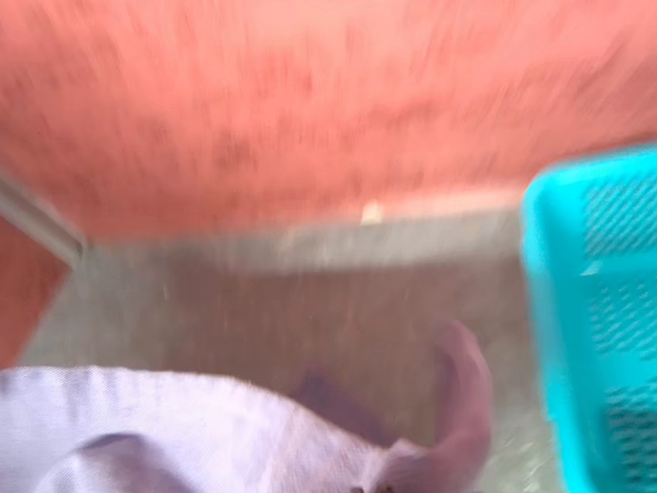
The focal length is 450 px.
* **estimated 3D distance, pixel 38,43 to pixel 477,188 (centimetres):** 52
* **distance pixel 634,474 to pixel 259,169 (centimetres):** 51
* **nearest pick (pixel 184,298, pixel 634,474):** pixel 634,474
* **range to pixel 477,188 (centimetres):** 54
